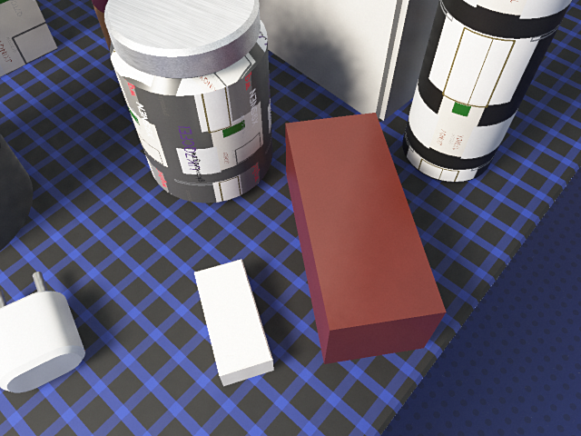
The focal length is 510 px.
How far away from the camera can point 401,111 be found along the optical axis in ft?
1.085

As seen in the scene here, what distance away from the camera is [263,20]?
34.8cm

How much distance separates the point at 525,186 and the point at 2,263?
292 millimetres

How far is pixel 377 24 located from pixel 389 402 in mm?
191

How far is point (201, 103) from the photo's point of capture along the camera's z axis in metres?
0.223

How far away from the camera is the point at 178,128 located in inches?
9.26

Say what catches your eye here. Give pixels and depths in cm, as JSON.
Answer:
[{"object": "plug", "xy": [37, 339], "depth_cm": 22.2}]

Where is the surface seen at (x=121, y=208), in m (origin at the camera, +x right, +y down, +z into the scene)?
(-0.095, -0.005, 0.289)

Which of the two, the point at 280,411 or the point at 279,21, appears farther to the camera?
the point at 279,21

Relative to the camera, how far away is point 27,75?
0.350 m

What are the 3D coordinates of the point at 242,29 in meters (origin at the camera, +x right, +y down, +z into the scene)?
(-0.020, -0.078, 0.213)

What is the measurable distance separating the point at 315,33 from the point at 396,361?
199 mm

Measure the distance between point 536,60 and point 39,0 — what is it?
1.188ft

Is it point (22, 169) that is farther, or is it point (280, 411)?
point (22, 169)

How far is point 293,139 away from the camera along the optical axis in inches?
10.26

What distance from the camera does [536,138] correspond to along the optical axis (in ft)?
1.042

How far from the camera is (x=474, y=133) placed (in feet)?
0.851
